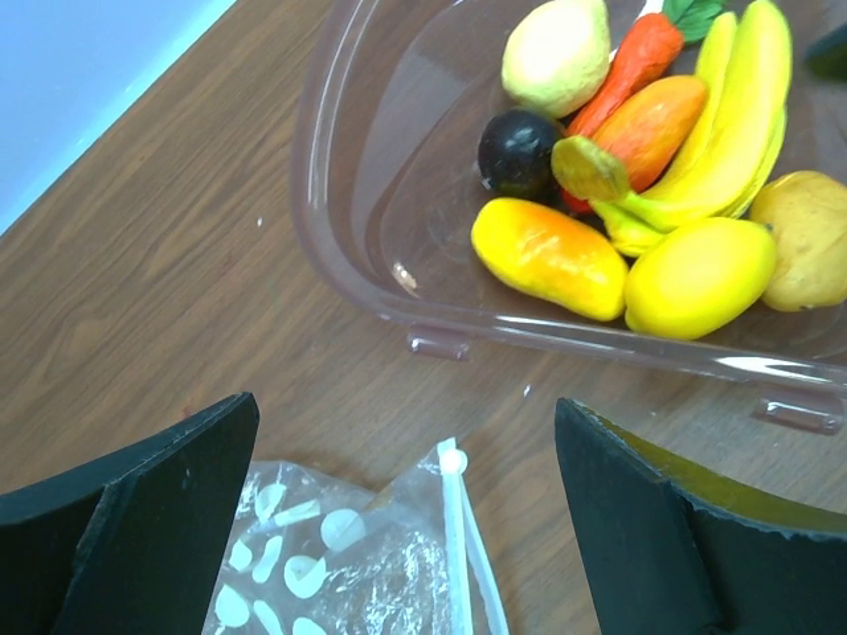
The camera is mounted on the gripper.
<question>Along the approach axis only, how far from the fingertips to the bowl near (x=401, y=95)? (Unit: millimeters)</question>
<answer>Something like 365 mm.</answer>
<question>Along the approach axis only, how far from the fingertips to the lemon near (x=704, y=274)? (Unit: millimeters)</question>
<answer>Something like 128 mm.</answer>
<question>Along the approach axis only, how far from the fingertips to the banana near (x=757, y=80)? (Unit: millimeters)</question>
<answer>Something like 237 mm.</answer>
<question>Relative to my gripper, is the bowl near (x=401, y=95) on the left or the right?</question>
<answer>Hmm, left.</answer>
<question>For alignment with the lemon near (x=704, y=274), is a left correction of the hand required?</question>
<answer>Nope</answer>
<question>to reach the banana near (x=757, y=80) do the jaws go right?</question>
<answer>Yep</answer>
